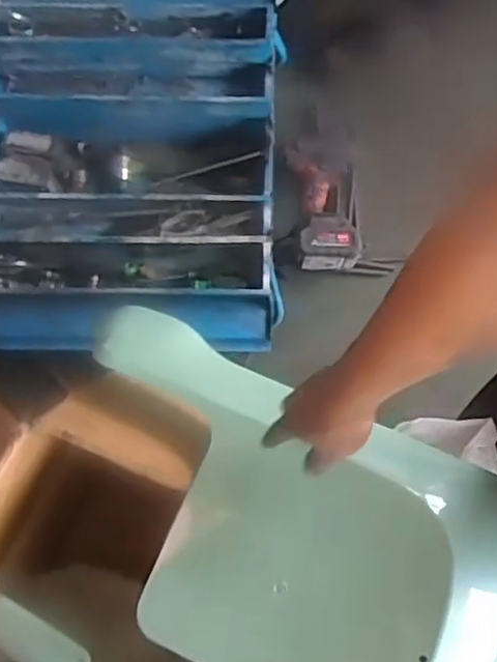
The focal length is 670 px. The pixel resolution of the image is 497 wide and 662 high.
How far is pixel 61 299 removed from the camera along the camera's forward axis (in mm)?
1127

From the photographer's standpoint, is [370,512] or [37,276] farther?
[37,276]

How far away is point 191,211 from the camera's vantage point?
45.27 inches

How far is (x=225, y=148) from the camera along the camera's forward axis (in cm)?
126.9

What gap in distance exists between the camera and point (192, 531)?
2.224 ft

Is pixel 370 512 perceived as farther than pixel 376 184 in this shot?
No

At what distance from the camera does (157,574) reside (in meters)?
0.669

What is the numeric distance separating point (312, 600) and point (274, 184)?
2.458 ft

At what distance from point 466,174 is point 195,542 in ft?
4.154

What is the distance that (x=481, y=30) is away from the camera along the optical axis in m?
1.447

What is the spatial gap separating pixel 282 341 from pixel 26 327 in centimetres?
43.2

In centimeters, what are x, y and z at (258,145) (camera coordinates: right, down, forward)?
(2.0, -34.7, 126.8)

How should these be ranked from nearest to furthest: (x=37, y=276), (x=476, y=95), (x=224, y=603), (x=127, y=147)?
(x=224, y=603) → (x=37, y=276) → (x=127, y=147) → (x=476, y=95)

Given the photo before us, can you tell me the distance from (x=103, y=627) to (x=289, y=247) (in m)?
0.703

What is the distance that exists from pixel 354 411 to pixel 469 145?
4.159ft

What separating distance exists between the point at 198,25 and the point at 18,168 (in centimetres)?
40.5

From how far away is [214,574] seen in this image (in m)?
0.673

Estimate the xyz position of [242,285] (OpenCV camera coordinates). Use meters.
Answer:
(-0.008, -0.074, 1.116)

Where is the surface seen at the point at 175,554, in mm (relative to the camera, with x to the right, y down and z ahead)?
(-73, 227, 673)

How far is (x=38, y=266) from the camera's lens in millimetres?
1106

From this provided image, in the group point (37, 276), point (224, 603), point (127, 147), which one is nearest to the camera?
point (224, 603)

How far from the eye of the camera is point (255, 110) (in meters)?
1.185

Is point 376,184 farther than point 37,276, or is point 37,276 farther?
point 376,184
